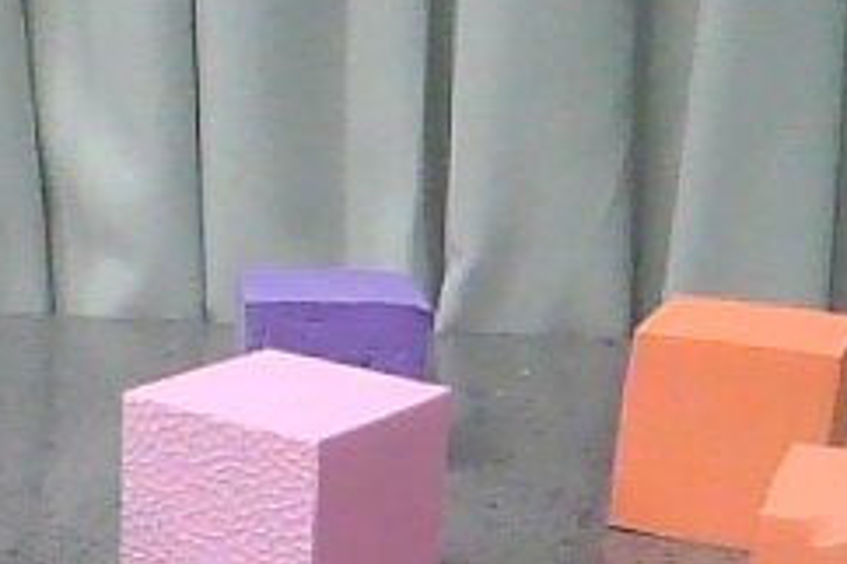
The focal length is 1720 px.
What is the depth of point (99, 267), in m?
0.771
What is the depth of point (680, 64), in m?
0.733
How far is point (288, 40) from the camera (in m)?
0.729
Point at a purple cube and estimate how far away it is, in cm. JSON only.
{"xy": [365, 317], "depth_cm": 54.5}
